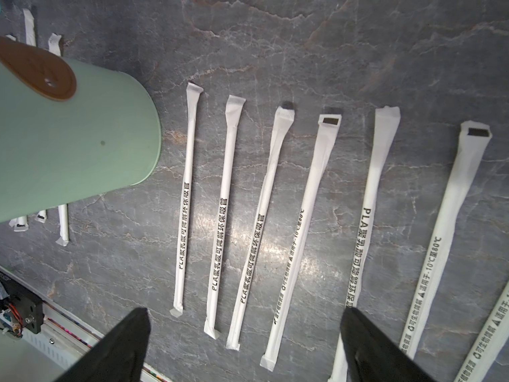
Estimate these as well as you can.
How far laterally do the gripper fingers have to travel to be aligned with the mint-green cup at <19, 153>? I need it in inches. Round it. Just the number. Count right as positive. -5
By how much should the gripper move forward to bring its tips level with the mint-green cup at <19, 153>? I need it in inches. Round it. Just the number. 2
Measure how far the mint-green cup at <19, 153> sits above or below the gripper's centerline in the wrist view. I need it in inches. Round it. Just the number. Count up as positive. 2
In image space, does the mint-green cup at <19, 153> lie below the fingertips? no
